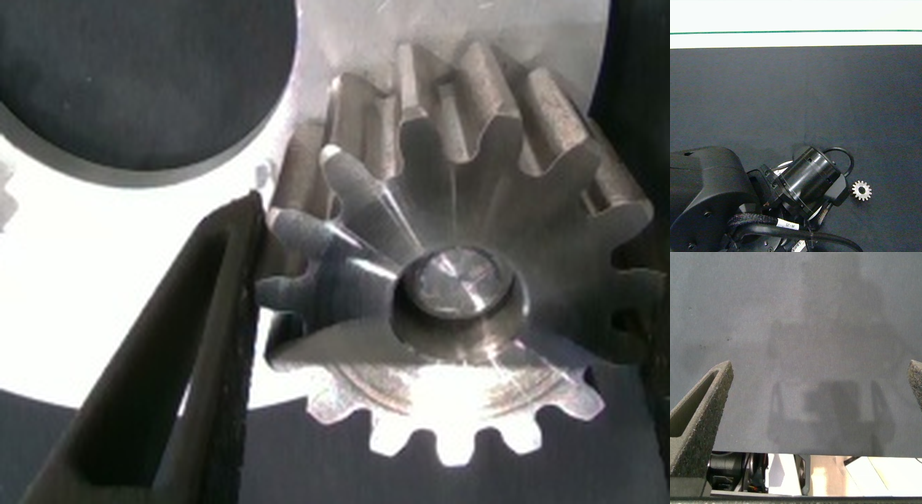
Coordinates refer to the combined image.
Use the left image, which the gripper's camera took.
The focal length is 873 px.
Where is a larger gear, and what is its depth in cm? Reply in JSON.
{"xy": [435, 301], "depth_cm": 10.8}
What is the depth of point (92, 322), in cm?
14.6
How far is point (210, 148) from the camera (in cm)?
14.0
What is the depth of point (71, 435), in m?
0.080
